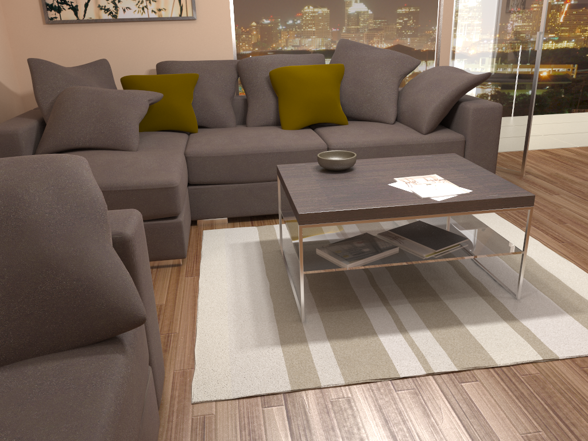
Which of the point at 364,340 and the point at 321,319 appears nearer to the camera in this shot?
the point at 364,340

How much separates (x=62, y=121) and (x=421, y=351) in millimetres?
2687

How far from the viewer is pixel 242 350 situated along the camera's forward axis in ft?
7.29

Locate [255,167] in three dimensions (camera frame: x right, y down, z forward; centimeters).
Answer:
(-27, -37, 354)

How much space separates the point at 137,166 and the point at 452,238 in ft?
6.02

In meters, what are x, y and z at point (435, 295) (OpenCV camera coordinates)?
(0.73, 0.39, 2.62)

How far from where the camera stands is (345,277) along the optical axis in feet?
9.33

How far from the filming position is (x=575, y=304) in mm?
2502

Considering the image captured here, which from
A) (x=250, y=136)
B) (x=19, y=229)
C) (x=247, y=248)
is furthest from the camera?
(x=250, y=136)

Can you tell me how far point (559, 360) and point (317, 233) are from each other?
1.28 m

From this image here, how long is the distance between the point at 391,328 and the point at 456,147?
186cm

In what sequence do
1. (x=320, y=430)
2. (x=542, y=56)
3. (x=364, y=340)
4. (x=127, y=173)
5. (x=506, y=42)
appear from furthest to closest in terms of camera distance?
1. (x=542, y=56)
2. (x=506, y=42)
3. (x=127, y=173)
4. (x=364, y=340)
5. (x=320, y=430)

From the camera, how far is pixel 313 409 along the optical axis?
188 centimetres

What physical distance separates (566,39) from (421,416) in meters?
8.45

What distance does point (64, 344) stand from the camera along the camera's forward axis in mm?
1305

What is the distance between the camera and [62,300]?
1305 mm

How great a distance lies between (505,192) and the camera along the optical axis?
94.6 inches

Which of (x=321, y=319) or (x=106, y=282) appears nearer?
(x=106, y=282)

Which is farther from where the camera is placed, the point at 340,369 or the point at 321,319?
the point at 321,319

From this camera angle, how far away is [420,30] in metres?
4.85

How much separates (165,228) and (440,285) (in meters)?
1.56

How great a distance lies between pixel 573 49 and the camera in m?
8.35

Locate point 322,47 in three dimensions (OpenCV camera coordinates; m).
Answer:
(0.27, -1.62, 4.78)
